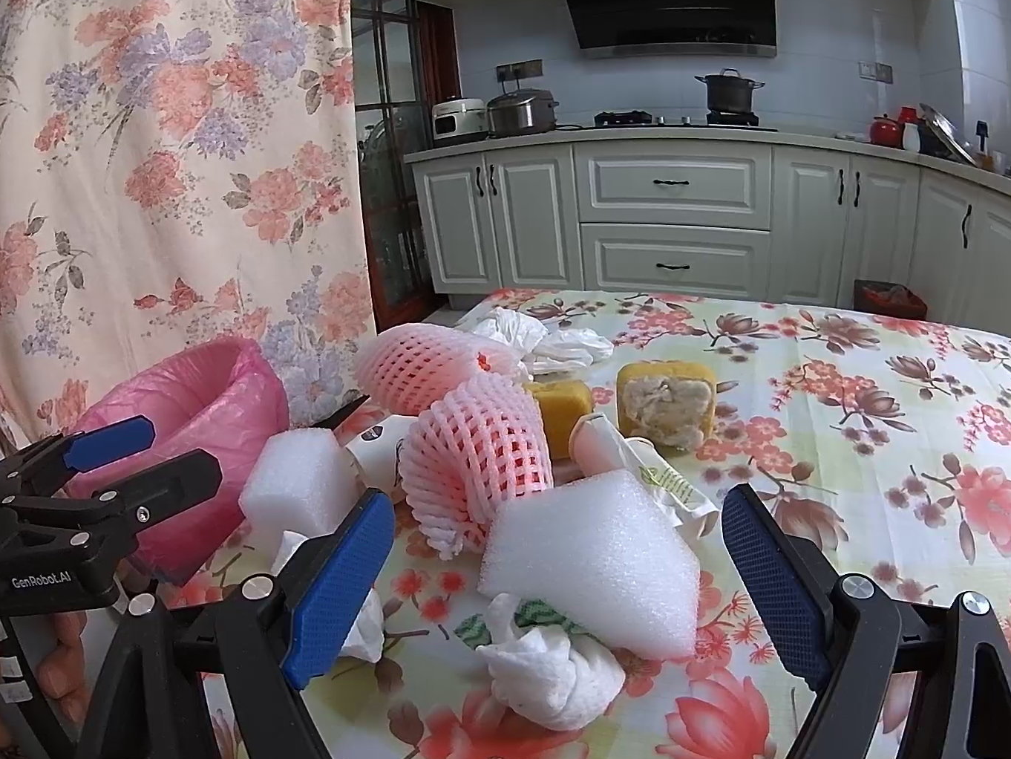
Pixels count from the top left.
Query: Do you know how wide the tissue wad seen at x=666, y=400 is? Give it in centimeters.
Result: 6.3 cm
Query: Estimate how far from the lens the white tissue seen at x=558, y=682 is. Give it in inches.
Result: About 5.4 in from the camera.
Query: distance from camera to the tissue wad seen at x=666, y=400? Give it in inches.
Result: 11.1 in or so.
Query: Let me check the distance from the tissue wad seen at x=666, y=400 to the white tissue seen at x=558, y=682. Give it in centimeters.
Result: Straight line: 18.6 cm.
